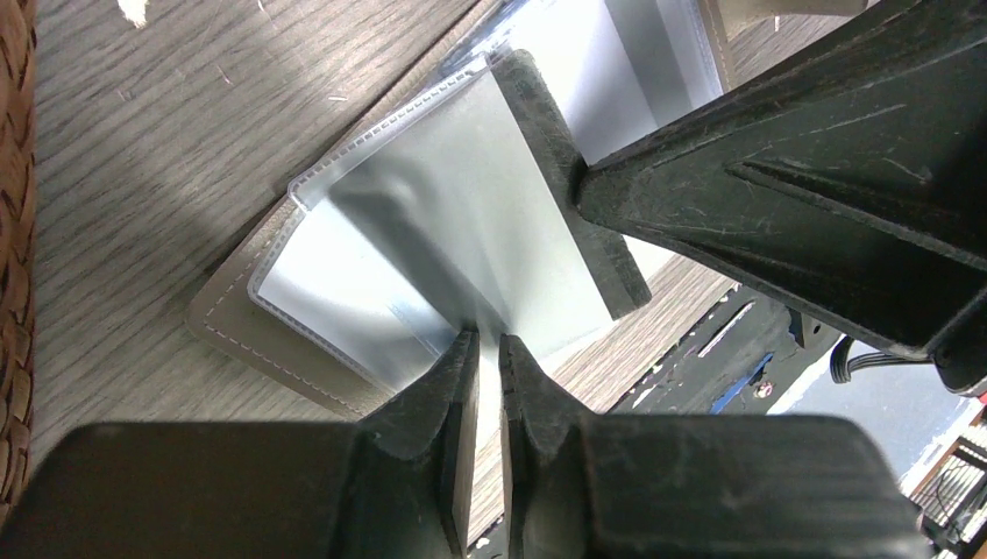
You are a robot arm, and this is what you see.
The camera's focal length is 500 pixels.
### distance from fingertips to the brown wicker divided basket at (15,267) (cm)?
It measures 10.4 centimeters.

